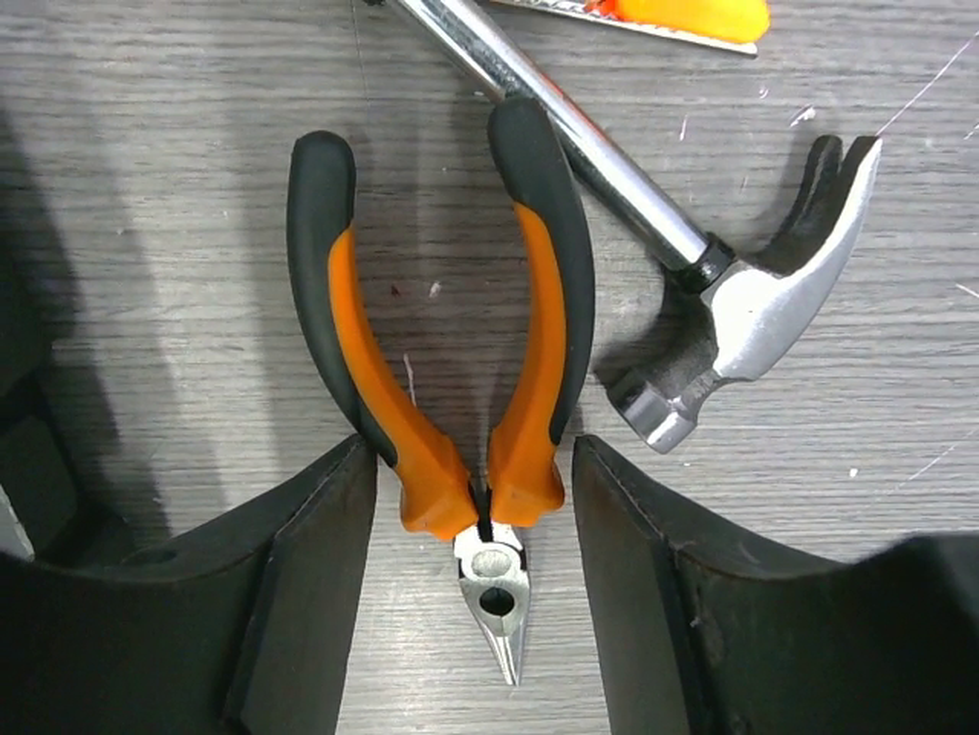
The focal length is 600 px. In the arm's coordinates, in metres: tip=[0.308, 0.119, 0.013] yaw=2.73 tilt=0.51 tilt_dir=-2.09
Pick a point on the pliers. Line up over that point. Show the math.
Pliers: pixel (525, 489)
Spot straight below the gripper: (472, 446)
Offset right in the image ~ 0.011 m
Offset up in the image ~ -0.003 m
Image right, in the arm's axes = (cos(yaw), sin(yaw)) = (cos(2.73), sin(2.73)) = (-0.916, 0.400)
Image up, in the arm's axes = (-sin(yaw), cos(yaw)) = (-0.400, -0.916)
Move = offset right * image right + offset up * image up = 0.011 * (-0.916, 0.400) + (-0.003) * (-0.400, -0.916) = (-0.009, 0.007) m
New position = tip + move = (0.308, 0.119) + (-0.009, 0.007) = (0.299, 0.126) m
Distance to move = sqrt((-0.009)**2 + 0.007**2) = 0.011 m
Already lined up (within 0.02 m)? 0.011 < 0.02, so yes
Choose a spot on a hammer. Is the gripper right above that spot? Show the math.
Hammer: pixel (759, 305)
Spot straight below the gripper: (472, 446)
Offset right in the image ~ 0.060 m
Offset up in the image ~ 0.038 m
Image right, in the arm's axes = (cos(yaw), sin(yaw)) = (cos(2.73), sin(2.73)) = (-0.916, 0.400)
Image up, in the arm's axes = (-sin(yaw), cos(yaw)) = (-0.400, -0.916)
Move = offset right * image right + offset up * image up = 0.060 * (-0.916, 0.400) + 0.038 * (-0.400, -0.916) = (-0.070, -0.011) m
New position = tip + move = (0.308, 0.119) + (-0.070, -0.011) = (0.238, 0.108) m
Distance to move = sqrt((-0.070)**2 + (-0.011)**2) = 0.071 m
Lined up (within 0.02 m)? 0.071 >= 0.02, so no
